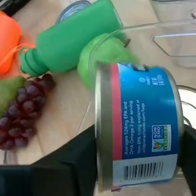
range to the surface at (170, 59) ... 23.6 cm
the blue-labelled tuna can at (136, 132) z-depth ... 8.4 cm
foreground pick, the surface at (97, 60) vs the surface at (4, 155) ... The surface at (97, 60)
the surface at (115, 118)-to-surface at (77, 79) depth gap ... 22.8 cm
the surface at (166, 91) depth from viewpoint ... 9.0 cm
